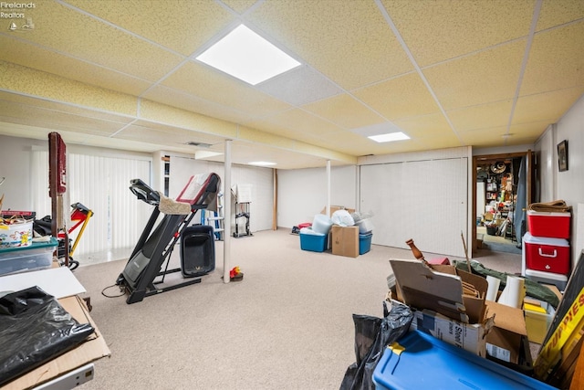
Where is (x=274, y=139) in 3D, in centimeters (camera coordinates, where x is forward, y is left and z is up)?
(402, 30, 94)

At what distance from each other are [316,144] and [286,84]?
2.75m

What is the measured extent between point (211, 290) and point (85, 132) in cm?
262

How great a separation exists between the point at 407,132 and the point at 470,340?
3.23 meters

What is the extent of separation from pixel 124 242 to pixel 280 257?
3.59 metres

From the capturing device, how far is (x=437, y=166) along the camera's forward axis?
5.06 m

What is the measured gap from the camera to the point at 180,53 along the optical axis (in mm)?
1644

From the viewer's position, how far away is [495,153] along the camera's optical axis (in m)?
4.71

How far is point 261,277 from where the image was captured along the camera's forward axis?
352 centimetres

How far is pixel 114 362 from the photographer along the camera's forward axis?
1739 mm

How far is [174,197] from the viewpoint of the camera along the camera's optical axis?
5672 millimetres

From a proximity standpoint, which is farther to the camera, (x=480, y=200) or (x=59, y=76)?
(x=480, y=200)

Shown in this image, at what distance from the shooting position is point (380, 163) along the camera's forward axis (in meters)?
5.84

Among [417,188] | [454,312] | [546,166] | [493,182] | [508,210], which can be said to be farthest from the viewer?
[493,182]

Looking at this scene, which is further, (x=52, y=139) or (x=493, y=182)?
(x=493, y=182)

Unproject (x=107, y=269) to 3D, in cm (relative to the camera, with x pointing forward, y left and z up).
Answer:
(379, 293, -119)

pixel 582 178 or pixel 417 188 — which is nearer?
pixel 582 178

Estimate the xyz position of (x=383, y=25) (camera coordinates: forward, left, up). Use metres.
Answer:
(1.35, -0.52, 0.96)

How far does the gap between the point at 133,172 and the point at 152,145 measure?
1031 mm

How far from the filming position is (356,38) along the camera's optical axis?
1.46m

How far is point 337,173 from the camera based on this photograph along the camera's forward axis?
6680 mm

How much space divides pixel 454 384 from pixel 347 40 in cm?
179

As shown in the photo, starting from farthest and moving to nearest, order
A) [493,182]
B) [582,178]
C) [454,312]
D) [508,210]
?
1. [493,182]
2. [508,210]
3. [582,178]
4. [454,312]
